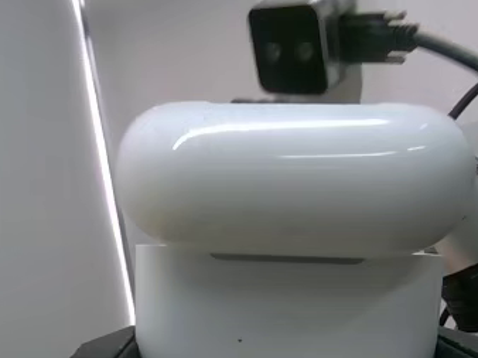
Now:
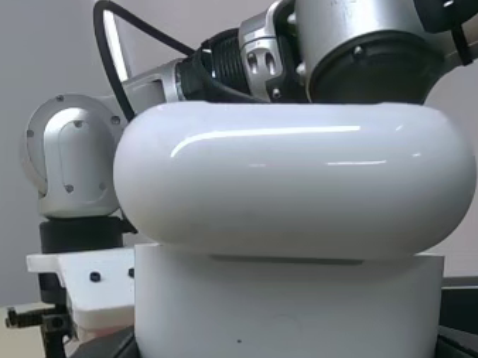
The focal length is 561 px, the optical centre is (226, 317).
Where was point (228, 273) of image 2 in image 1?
moved
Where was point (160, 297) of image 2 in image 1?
moved
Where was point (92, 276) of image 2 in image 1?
out of view
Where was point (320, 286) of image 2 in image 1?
moved
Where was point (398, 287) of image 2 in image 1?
moved
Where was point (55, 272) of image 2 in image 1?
out of view
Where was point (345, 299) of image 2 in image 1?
moved
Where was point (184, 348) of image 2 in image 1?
moved
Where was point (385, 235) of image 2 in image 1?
on the gripper
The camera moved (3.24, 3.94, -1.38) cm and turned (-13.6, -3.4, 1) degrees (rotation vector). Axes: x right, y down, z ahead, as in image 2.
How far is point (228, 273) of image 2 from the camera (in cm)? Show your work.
In image 1: it moved, so can't triangulate
Depth by eye ≈ 8.5 cm
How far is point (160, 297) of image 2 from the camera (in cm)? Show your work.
In image 1: it moved, so can't triangulate
Depth by eye ≈ 8.8 cm
